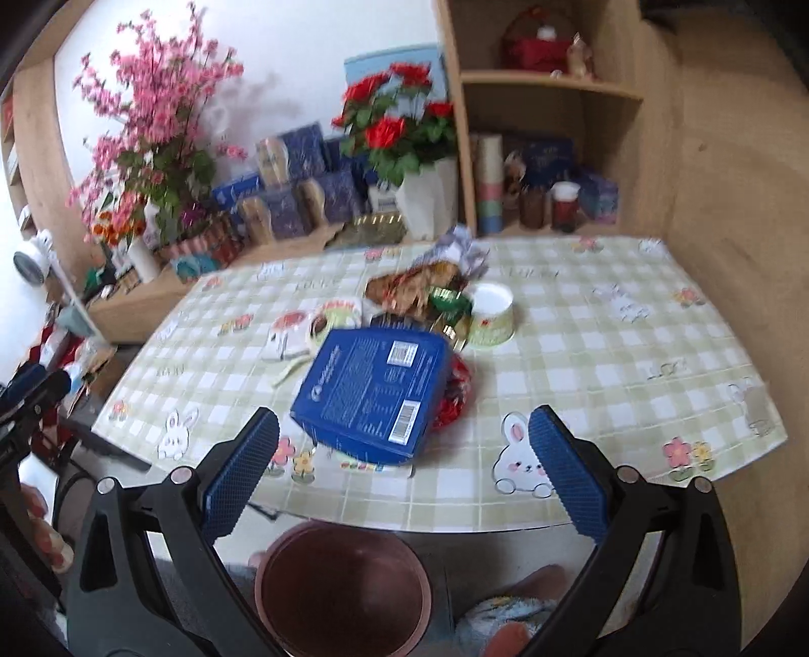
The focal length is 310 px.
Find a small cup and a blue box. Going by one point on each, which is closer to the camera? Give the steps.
Small cup: pixel (491, 314), depth: about 37.4 cm
Blue box: pixel (372, 397), depth: about 28.5 cm
Comparison: 28.5 < 37.4
Closer to the camera: blue box
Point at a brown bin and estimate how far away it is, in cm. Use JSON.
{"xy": [344, 587], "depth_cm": 43.5}
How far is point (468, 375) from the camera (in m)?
0.326
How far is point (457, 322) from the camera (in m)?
0.369
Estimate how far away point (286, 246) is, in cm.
85.9
